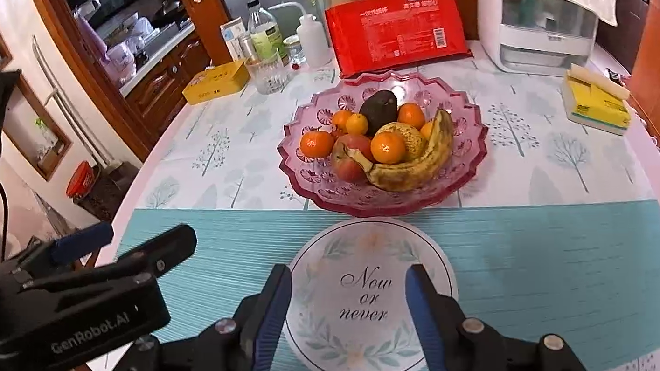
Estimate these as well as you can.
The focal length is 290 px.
If you're looking at the white appliance near 542,0 in the image and want to look at the bright orange near 387,146 next, which way do you shift your gaze, left or right?
left
Which way should the wrist shift in the image, right or left, to go from hovering above the white appliance near 542,0 to hovering above the bright orange near 387,146?
left
